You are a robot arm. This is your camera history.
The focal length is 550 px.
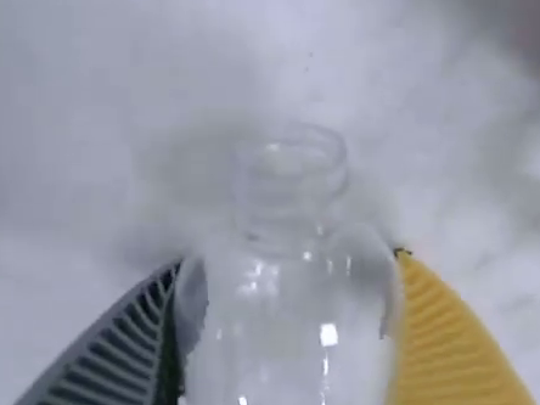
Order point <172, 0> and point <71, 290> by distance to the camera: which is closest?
point <172, 0>
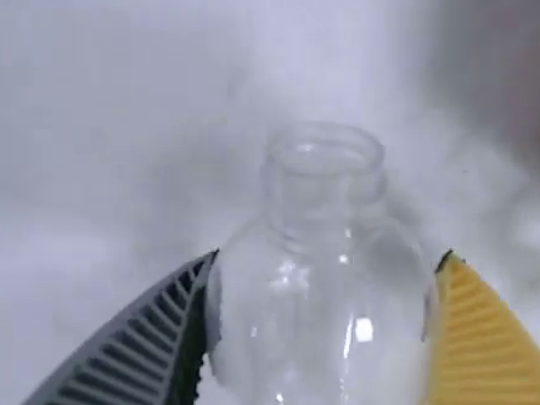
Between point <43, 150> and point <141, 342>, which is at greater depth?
point <43, 150>
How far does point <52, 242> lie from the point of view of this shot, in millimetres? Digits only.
131
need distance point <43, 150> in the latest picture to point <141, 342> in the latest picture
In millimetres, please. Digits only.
50
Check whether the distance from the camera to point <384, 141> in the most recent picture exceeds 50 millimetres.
Yes.
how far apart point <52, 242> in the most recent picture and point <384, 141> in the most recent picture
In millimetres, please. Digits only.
81
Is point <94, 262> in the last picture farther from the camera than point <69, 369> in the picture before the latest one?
Yes.
